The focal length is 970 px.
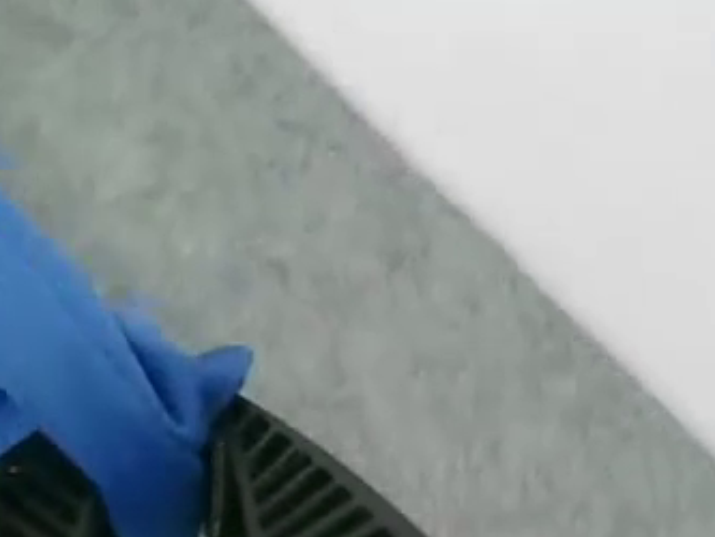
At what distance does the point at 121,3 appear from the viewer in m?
0.358

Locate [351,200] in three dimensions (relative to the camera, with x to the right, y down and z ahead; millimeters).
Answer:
(-3, -28, 394)

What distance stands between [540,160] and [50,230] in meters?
0.221

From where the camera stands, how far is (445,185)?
17.15 inches

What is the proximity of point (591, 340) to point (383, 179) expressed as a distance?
12.5 cm

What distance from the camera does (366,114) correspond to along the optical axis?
42.2cm

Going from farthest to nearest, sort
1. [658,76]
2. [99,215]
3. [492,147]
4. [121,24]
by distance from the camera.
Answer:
[492,147] > [658,76] > [121,24] > [99,215]

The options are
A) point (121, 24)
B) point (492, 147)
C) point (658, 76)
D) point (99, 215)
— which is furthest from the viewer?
point (492, 147)

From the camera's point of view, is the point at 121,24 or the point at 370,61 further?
the point at 370,61

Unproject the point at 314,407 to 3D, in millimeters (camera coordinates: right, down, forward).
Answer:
(-15, 49, 343)

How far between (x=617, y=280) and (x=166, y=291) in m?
0.228

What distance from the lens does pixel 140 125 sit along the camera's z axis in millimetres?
343

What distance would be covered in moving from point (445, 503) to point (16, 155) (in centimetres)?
19.7

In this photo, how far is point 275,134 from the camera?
1.254 feet

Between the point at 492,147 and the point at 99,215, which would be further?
the point at 492,147

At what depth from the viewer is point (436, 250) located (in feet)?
1.360

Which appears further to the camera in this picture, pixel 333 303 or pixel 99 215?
pixel 333 303

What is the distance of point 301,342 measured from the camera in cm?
35.1

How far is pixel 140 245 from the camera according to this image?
324 millimetres

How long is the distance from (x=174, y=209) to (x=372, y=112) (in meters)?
0.123

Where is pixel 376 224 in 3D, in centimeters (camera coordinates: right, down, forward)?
(0.8, -1.8, 39.8)

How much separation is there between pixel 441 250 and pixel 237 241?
0.336ft

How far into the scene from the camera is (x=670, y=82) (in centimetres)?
39.2
